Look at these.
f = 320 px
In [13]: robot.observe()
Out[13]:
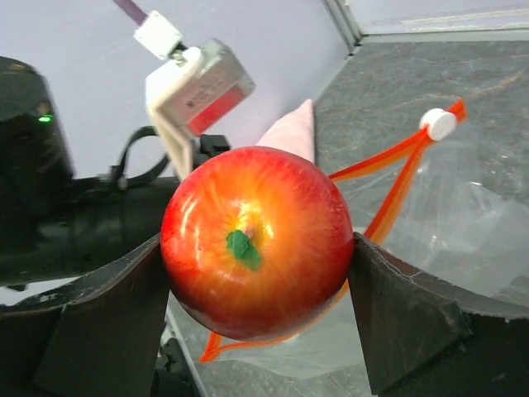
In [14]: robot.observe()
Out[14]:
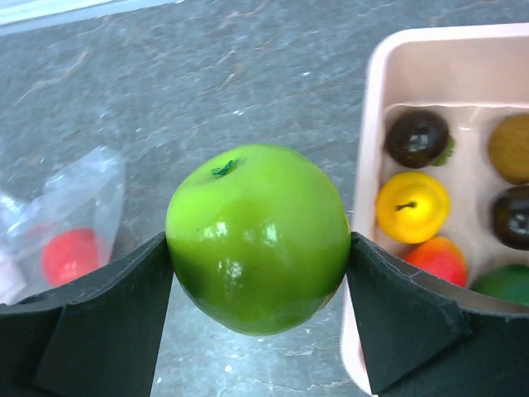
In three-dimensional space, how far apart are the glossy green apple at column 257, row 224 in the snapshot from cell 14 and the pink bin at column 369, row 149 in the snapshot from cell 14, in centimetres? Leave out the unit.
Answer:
18
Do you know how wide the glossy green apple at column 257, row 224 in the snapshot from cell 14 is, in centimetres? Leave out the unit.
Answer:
7
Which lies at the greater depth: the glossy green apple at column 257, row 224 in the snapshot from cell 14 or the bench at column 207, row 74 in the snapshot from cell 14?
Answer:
bench
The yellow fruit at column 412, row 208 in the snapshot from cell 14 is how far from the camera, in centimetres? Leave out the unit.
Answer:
30
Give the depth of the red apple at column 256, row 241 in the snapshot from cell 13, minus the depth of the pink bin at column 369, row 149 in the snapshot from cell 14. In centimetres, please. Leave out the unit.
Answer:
-15
